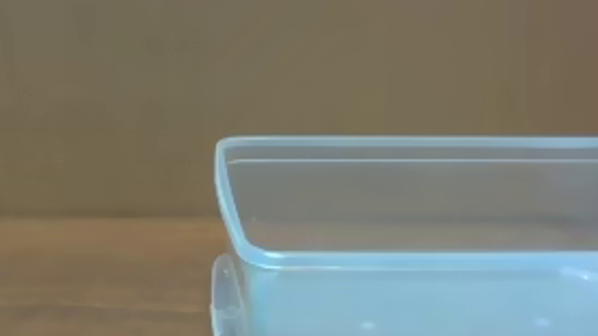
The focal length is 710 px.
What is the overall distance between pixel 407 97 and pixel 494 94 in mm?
74

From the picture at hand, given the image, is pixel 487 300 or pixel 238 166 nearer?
pixel 487 300

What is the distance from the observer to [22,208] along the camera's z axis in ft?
1.99

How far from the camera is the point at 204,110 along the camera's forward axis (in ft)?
1.96

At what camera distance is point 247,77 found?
593mm

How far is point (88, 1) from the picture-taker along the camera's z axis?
0.55 meters

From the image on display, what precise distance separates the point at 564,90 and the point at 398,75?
0.14 m

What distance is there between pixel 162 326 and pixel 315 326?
0.467 ft

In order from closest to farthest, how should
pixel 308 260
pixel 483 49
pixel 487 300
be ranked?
pixel 308 260, pixel 487 300, pixel 483 49

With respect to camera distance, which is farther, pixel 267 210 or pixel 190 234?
pixel 190 234

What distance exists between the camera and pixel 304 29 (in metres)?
0.59

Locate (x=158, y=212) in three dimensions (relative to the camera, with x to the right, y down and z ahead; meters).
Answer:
(-0.127, 0.040, 0.626)

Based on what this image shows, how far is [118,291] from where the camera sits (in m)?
0.50

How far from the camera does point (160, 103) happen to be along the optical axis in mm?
589

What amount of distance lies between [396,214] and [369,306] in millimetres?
184

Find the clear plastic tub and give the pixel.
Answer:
(511, 280)

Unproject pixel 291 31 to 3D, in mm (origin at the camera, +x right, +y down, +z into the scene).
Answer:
(-9, -108, 585)

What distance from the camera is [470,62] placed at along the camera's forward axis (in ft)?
2.03
